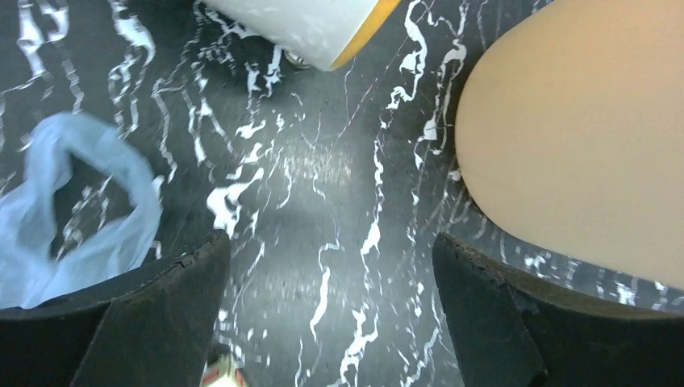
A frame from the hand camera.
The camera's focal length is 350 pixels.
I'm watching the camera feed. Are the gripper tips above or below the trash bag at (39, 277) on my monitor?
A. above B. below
A
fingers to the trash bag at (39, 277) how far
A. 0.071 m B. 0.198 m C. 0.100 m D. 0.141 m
B
